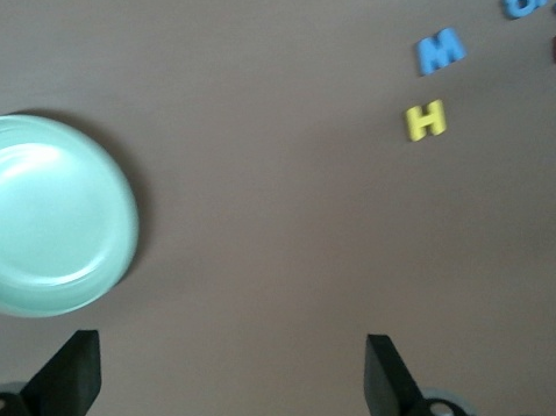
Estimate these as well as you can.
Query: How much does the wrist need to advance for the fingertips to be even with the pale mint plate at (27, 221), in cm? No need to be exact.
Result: 28 cm.
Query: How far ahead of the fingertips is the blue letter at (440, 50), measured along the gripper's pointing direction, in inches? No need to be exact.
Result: 10 in.
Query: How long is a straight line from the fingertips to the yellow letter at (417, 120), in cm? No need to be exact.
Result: 33 cm.
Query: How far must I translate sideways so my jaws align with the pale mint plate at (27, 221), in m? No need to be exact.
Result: 0.22 m left.
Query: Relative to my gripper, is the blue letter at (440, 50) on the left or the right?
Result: Right.
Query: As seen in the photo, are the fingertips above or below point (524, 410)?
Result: Above.
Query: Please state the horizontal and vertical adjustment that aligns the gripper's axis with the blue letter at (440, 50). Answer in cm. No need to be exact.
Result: 17 cm right / 16 cm up.
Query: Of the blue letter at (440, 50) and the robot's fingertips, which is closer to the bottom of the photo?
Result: The robot's fingertips.
